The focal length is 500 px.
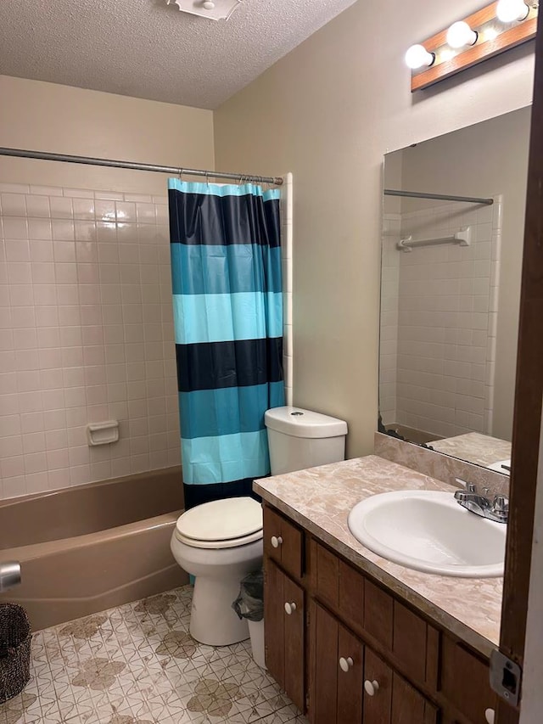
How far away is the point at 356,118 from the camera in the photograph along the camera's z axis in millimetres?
2002

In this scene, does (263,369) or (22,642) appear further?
(263,369)

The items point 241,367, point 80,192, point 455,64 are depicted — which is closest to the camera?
point 455,64

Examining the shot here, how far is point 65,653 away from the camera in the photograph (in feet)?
6.72

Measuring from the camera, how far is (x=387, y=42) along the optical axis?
1.83m

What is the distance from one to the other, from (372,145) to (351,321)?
0.69 metres

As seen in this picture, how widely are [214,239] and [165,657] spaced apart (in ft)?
5.77

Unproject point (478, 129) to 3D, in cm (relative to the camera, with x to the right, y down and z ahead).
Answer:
(63, -71, 153)

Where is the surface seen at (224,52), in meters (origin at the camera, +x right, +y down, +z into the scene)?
(-0.22, -1.44, 2.35)

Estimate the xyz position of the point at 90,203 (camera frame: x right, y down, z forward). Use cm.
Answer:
(-101, -89, 283)

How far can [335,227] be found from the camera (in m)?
2.16

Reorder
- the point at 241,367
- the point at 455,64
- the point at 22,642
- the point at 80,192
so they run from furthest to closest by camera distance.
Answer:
1. the point at 80,192
2. the point at 241,367
3. the point at 22,642
4. the point at 455,64

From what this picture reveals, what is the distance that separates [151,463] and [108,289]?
109 centimetres

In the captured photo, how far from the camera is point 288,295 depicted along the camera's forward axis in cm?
248

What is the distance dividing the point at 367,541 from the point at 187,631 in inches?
50.6

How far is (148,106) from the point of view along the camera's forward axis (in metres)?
2.92

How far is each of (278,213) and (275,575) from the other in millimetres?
1610

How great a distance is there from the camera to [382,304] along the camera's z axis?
1.93m

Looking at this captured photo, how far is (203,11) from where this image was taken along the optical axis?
1973mm

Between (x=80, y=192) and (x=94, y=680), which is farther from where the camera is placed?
(x=80, y=192)

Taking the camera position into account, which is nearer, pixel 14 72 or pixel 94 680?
pixel 94 680

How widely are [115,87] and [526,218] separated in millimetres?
2827

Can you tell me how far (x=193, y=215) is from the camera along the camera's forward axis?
2.22 metres
